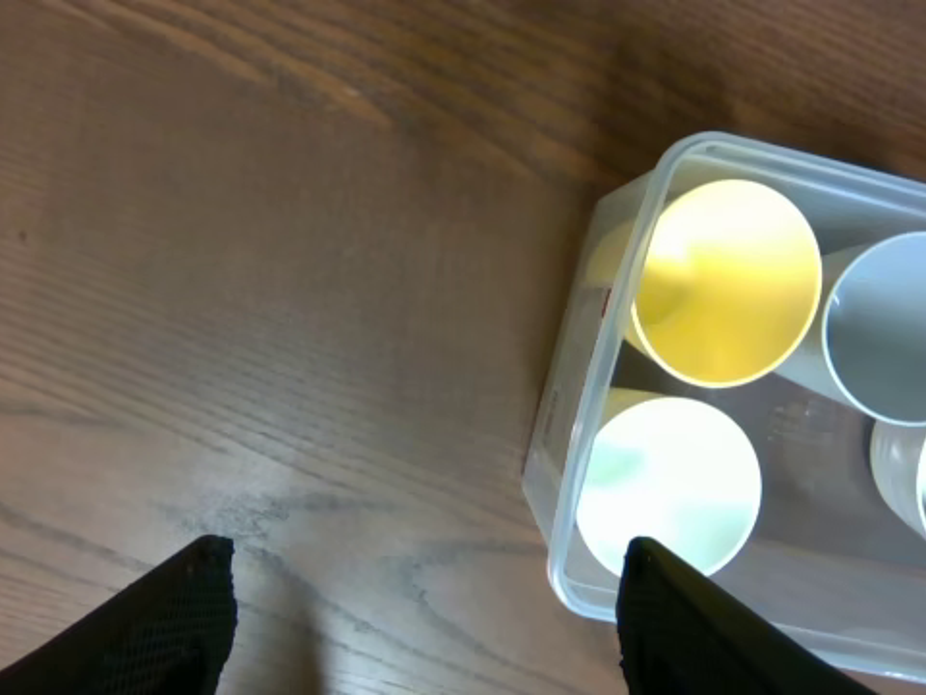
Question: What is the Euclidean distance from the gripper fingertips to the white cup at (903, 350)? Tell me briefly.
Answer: Looks like 0.283 m.

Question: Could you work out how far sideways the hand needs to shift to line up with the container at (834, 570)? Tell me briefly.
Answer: 0.237 m to the right, roughly.

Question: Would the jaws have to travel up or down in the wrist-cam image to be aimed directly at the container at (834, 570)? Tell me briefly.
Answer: Looks like down.

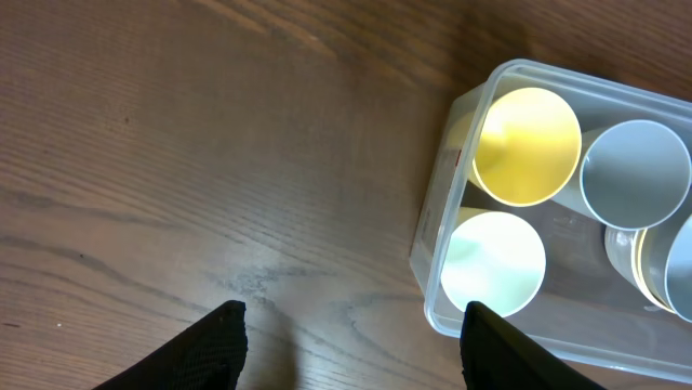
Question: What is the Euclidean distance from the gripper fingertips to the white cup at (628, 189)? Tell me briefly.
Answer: Looks like 0.279 m.

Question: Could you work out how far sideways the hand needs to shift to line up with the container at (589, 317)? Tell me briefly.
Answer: 0.245 m to the right, roughly.

